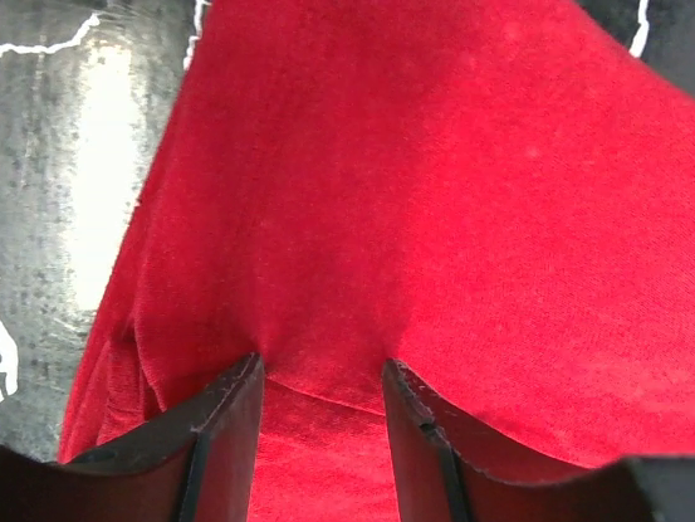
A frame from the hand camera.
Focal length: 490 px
whats the distance to the red cloth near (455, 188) from the gripper fingers
Answer:
6.5 cm
